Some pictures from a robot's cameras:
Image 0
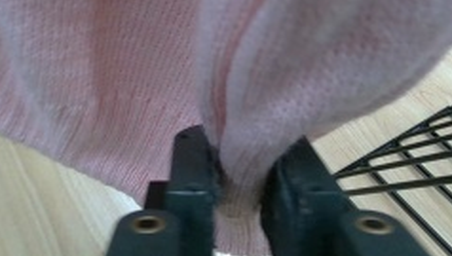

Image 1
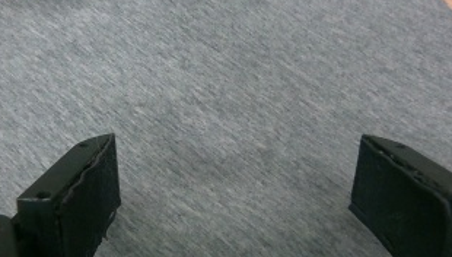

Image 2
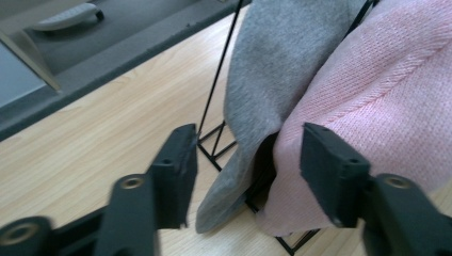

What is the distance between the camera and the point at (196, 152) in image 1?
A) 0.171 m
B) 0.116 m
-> B)
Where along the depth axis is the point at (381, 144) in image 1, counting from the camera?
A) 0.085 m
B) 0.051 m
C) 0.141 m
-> A)
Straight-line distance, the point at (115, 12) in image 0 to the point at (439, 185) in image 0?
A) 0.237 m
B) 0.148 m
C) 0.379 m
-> A)
